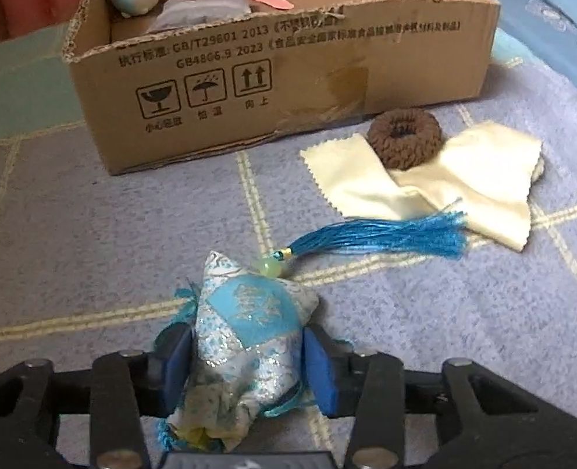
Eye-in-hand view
### distance camera the cardboard box at (281, 73)
(Unit: m) Answer in a sentence.
The depth is 0.214 meters.

### How far is the grey pouch at (203, 10) from me, looking through this camera in m? Tell me briefly.
0.303 meters, roughly.

### how far away is the blue brocade sachet at (249, 326) from the camera in this shot
(Unit: m) Answer in a sentence.
Its depth is about 0.135 meters.

